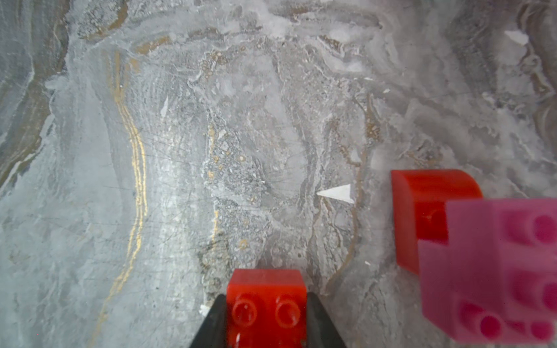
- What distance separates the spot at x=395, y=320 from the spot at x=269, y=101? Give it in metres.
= 0.131
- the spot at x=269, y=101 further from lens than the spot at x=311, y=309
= Yes
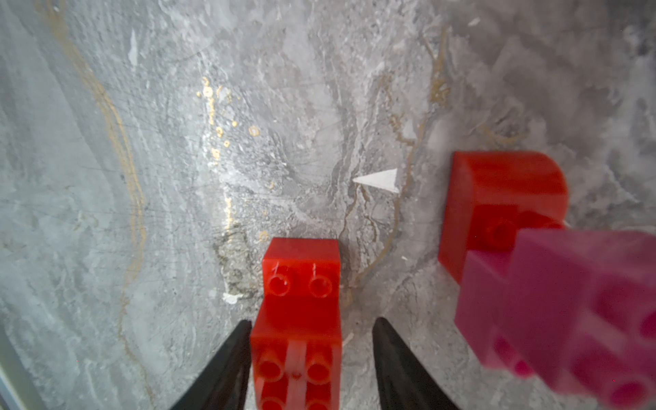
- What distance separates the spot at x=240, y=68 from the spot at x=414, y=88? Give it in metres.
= 0.069
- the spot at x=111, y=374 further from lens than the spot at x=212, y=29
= Yes
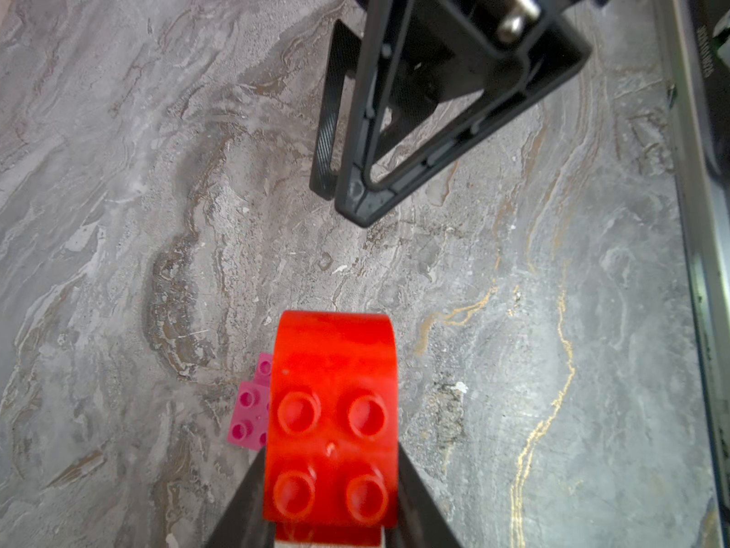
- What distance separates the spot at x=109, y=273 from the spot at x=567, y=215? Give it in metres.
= 0.373
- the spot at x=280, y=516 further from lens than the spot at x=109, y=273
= No
